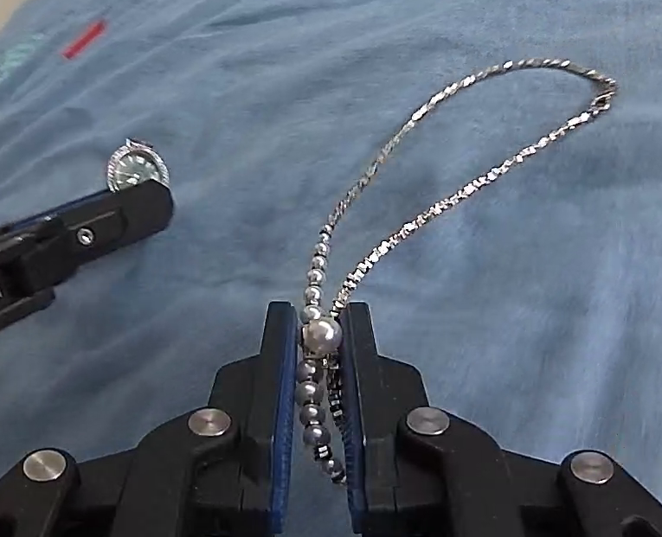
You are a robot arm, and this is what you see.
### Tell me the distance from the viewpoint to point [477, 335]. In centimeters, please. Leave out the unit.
13.7

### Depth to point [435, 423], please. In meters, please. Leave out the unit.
0.079

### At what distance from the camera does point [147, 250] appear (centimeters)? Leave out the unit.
20.9

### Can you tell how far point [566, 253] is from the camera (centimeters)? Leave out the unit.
13.8

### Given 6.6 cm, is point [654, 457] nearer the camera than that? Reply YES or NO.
NO.

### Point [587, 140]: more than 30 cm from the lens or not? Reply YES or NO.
NO.

